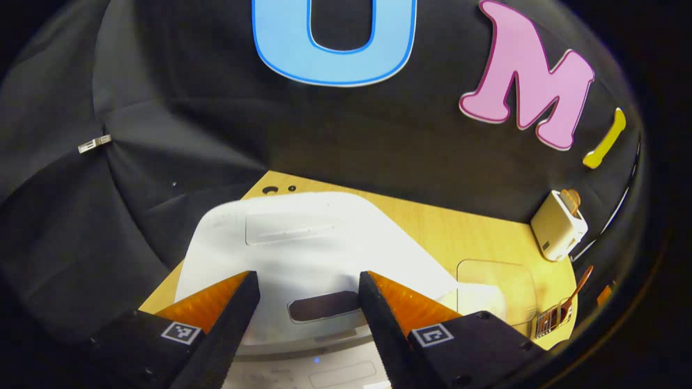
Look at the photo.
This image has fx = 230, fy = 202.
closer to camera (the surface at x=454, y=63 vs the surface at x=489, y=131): The surface at x=454, y=63.
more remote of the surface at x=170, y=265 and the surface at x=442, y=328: The surface at x=170, y=265.
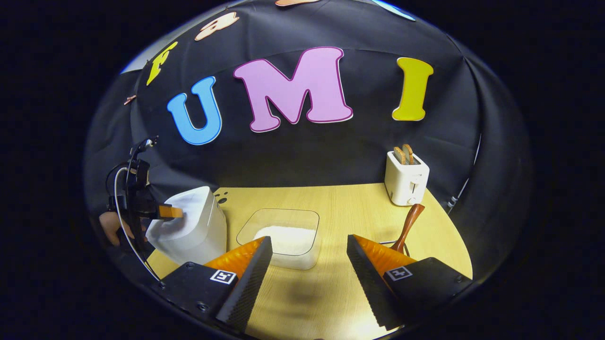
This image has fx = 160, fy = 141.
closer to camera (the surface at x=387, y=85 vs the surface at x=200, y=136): The surface at x=387, y=85.
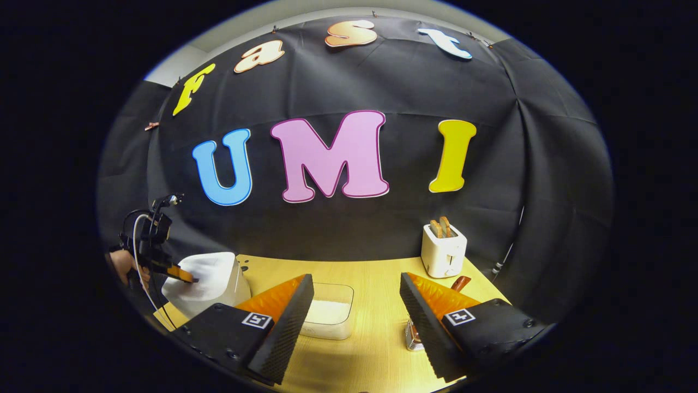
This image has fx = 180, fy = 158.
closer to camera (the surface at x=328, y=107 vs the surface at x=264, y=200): The surface at x=328, y=107.
